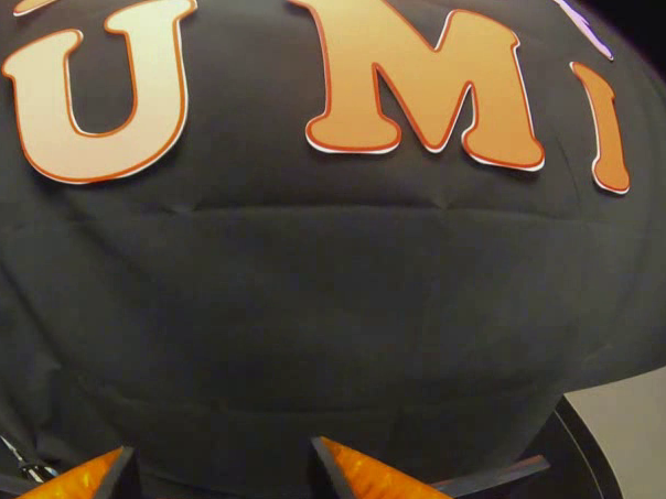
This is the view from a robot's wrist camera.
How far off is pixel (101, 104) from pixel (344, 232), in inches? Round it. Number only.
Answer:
16
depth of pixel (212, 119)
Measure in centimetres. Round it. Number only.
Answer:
42
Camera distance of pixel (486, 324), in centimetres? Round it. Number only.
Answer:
57
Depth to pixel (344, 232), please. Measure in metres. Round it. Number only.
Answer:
0.49
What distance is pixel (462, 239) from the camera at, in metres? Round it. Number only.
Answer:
0.52
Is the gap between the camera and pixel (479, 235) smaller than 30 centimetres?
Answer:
no
